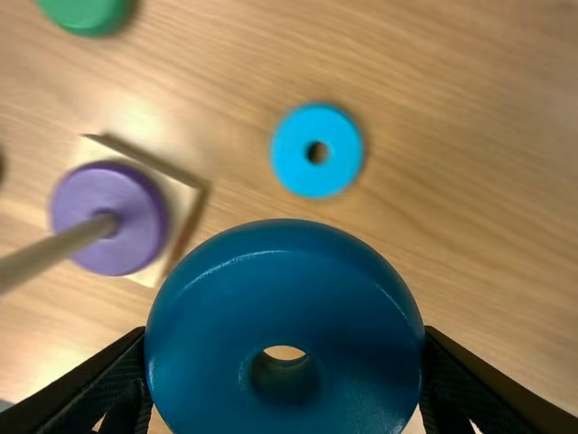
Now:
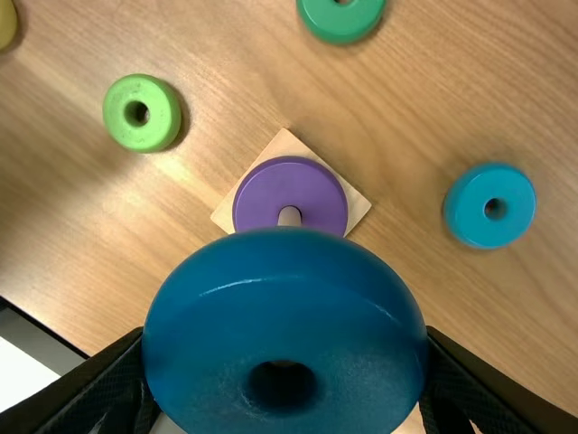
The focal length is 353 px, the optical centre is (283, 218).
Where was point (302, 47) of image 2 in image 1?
[75, 49]
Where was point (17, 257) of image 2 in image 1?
out of view
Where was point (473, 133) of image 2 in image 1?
[278, 81]
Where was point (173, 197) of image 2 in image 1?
[19, 233]
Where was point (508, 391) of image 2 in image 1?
on the gripper
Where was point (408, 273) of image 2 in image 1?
hidden
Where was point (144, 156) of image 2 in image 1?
out of view
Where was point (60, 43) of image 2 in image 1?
out of view
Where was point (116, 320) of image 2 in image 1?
[17, 362]
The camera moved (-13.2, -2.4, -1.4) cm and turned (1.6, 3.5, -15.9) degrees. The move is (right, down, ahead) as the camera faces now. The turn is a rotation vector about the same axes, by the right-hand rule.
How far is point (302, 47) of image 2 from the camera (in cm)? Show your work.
In image 1: (75, 49)
Lens distortion: small
Without the rotation = (75, 49) rotated by (-1.6, -3.5, 15.9) degrees = (104, 1)
Parallax in x = 104 - 302 = -198 px
Pixels from centre = 104 - 283 = -179 px
Depth = (focal length * move right - pixels from centre * move ahead) / parallax = (353 * (-13.2) - (-179) * (-1.4)) / (-198) = (-4659.6 - 250.6) / (-198) = -4910.2 / (-198) = 24.8 cm
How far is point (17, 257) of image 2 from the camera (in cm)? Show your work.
In image 1: out of view, so can't triangulate
Estimated depth ≈ 28.4 cm
